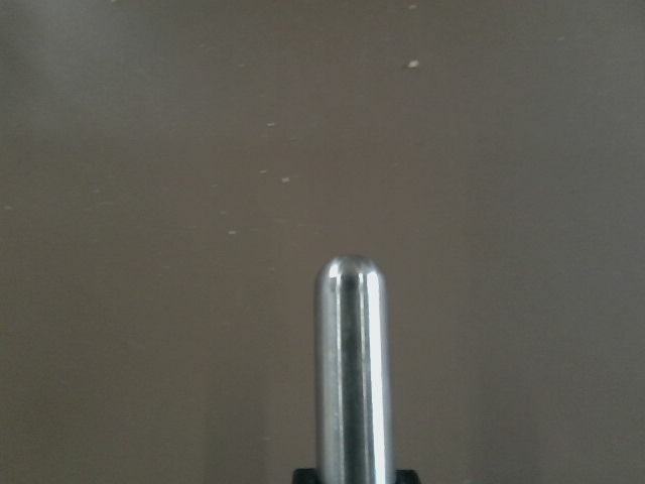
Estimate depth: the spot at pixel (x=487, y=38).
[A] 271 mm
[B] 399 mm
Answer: A
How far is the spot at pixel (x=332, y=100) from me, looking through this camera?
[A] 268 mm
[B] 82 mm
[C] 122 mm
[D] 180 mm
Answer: A
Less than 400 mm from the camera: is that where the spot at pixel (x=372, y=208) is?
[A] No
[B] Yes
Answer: B
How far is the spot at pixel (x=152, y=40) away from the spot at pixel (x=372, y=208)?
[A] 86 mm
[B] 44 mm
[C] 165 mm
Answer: C
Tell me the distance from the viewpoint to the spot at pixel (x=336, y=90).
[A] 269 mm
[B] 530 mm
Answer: A
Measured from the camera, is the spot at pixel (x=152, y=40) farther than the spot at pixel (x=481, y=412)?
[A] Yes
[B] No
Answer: A
